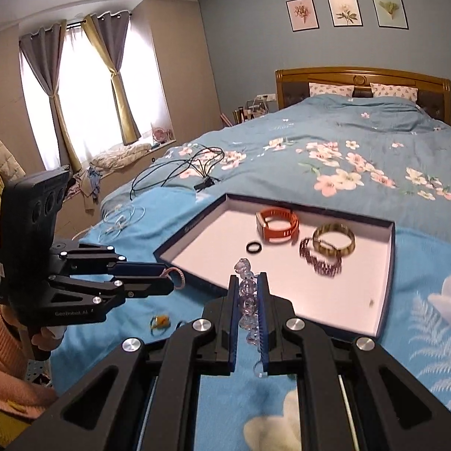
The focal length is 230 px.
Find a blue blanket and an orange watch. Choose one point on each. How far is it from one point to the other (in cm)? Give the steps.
Blue blanket: pixel (375, 157), depth ≈ 75.0 cm
Orange watch: pixel (274, 212), depth ≈ 37.3 cm
Difference across the image ≈ 51.3 cm
Depth difference = 75.0 − 37.3 = 37.7 cm
Straight-line distance = √(difference across the image² + depth difference²) = √(51.3² + 37.7²) = 63.7 cm
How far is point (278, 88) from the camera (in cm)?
211.1
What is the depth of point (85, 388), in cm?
4.1
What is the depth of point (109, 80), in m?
1.818
